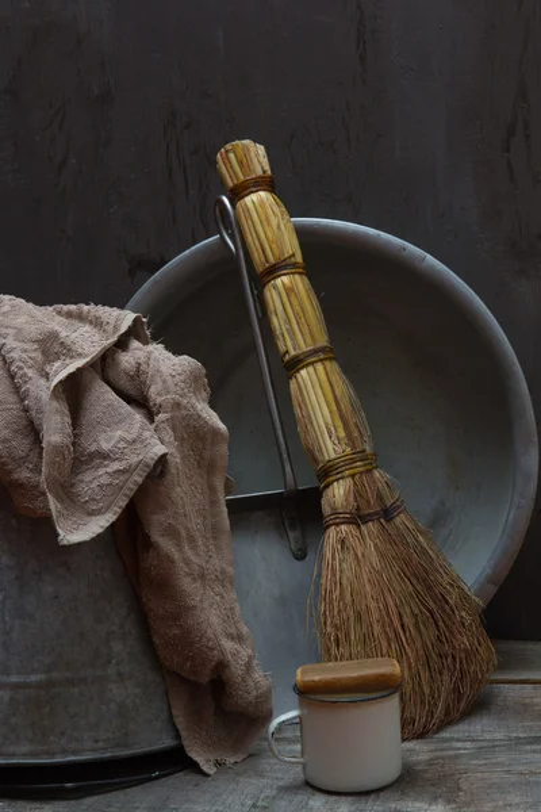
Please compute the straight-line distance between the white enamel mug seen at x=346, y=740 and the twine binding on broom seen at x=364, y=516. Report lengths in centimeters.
Close to 25.4 cm.

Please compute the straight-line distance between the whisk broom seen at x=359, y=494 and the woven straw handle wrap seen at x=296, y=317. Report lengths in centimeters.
Close to 17.6 cm.

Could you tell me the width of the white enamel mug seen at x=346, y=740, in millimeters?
71 mm wide.

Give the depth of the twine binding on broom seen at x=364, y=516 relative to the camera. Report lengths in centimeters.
150.2 cm from the camera.

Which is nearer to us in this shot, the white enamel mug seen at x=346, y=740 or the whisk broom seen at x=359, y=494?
That's the white enamel mug.

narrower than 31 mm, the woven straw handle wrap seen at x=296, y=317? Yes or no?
no

